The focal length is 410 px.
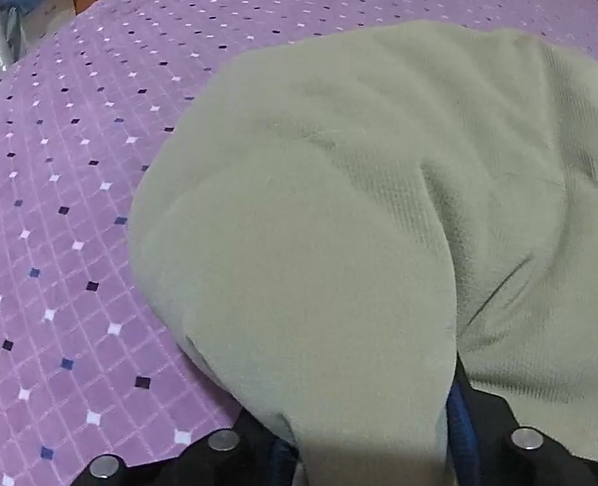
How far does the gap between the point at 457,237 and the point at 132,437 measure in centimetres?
18.6

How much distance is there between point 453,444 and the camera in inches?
3.07

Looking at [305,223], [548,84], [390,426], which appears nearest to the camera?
[390,426]

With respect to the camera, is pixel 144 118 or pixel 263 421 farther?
pixel 144 118

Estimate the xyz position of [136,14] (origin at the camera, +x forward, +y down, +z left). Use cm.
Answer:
(57.9, -38.4, 29.4)

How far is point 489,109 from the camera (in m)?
0.14

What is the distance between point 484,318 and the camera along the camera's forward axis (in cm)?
11.3

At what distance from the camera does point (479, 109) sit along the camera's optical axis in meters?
0.14

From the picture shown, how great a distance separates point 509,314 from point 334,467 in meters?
0.07

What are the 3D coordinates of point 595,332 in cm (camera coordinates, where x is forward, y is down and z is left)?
(10.3, 2.8, -9.4)

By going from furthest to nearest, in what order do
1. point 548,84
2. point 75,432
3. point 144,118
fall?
point 144,118 > point 75,432 > point 548,84

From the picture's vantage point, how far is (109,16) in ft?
1.94

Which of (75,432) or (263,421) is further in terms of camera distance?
(75,432)

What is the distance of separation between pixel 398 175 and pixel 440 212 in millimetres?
17

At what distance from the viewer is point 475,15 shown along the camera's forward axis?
0.58 meters

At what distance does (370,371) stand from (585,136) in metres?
0.13

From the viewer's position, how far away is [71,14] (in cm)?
132.7

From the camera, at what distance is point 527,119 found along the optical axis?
13.6 cm

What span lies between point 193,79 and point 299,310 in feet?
1.26

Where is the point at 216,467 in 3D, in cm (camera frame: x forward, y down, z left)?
(6.9, 4.3, 1.8)

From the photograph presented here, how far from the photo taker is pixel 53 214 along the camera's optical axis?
0.938 feet

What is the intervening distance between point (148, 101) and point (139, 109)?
1.5 centimetres
